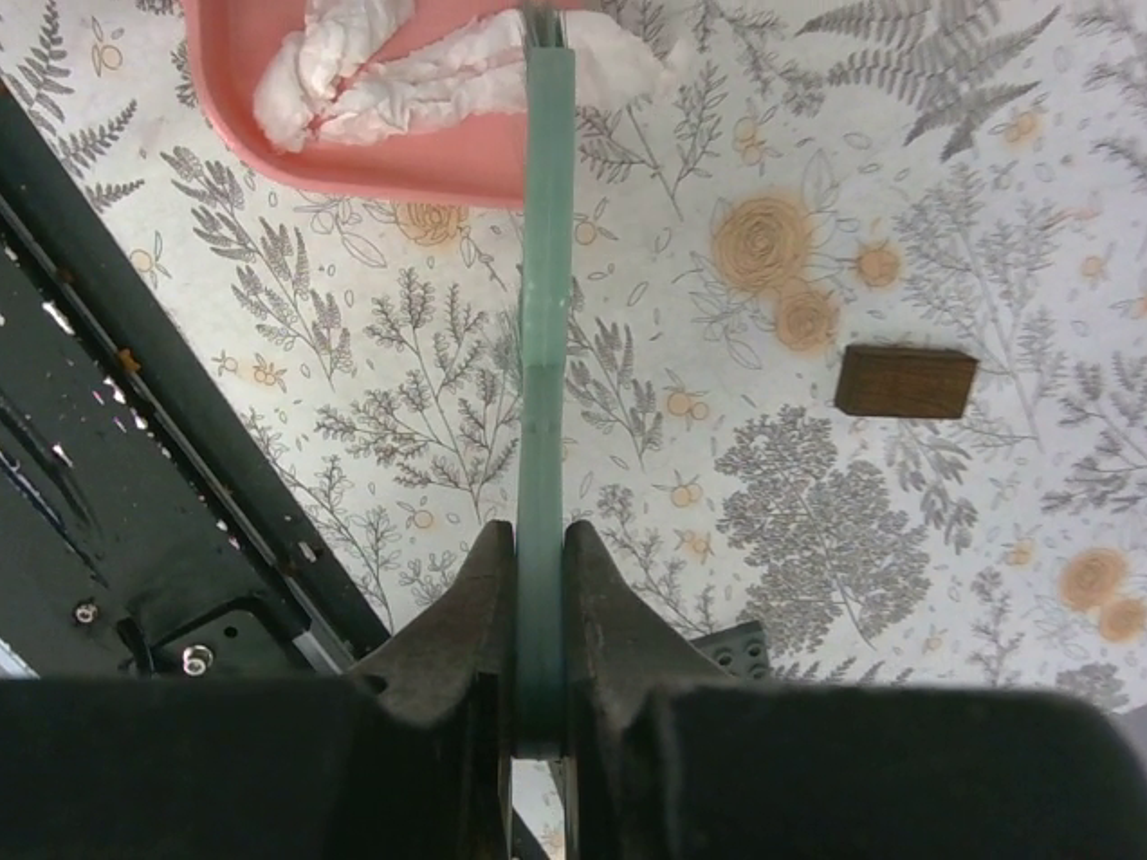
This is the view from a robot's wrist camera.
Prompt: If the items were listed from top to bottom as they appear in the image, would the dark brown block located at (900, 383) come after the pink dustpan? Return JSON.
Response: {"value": "yes"}

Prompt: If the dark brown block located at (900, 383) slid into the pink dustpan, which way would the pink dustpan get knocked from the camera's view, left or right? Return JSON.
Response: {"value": "left"}

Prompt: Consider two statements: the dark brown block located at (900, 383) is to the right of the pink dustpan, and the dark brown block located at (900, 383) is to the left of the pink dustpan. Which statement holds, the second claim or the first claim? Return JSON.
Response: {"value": "the first claim"}

